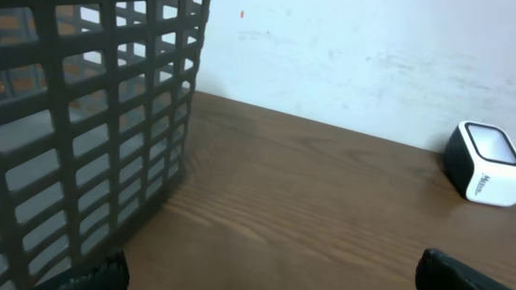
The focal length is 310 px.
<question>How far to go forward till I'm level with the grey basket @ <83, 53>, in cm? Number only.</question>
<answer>9.8</answer>
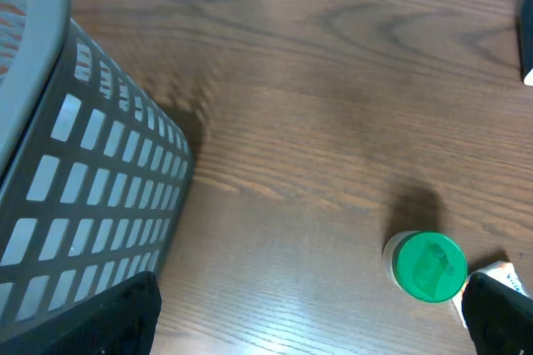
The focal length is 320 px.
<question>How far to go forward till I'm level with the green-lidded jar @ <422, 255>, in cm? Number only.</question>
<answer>16.9</answer>
